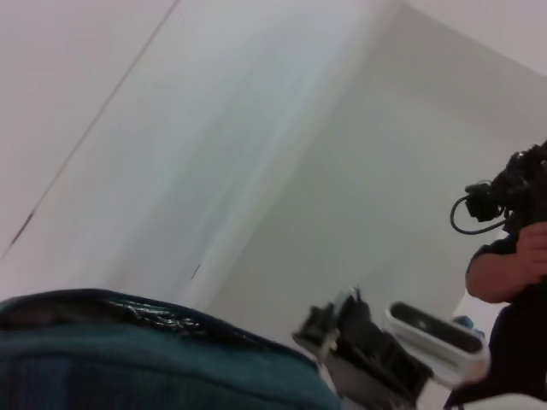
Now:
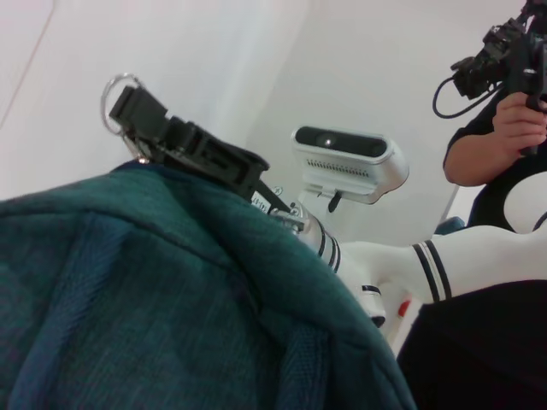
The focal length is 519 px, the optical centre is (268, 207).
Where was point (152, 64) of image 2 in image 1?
[191, 144]
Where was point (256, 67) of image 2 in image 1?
[285, 149]
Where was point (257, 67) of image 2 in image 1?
[286, 148]
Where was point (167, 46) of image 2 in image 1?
[208, 129]
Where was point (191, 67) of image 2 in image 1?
[225, 147]
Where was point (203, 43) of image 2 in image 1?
[241, 127]
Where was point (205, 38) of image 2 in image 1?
[243, 122]
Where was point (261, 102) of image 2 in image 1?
[285, 180]
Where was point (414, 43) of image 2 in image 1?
[440, 144]
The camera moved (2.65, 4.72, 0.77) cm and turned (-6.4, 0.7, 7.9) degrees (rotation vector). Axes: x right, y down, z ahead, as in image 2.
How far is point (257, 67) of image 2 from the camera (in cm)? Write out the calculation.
In image 1: (286, 148)
Lens distortion: small
Without the rotation = (286, 148) rotated by (6.4, -0.7, -7.9) degrees = (267, 87)
Disparity in y = 87 − 67 = 20 px
Pixels from centre = 87 − 207 = -120 px
Depth = (focal length × move down − pixels from centre × move ahead) ÷ disparity = (519 × 4.72 − (-120) × 0.77) ÷ 20 = (2449.68 − (-92.4)) ÷ 20 = 2542.08 ÷ 20 = 127.1 cm
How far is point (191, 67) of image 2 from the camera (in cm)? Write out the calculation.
In image 1: (225, 147)
Lens distortion: small
Without the rotation = (225, 147) rotated by (6.4, -0.7, -7.9) degrees = (206, 94)
Disparity in y = 94 − 67 = 27 px
Pixels from centre = 94 − 207 = -113 px
Depth = (focal length × move down − pixels from centre × move ahead) ÷ disparity = (519 × 4.72 − (-113) × 0.77) ÷ 27 = (2449.68 − (-87.01)) ÷ 27 = 2536.69 ÷ 27 = 94.0 cm
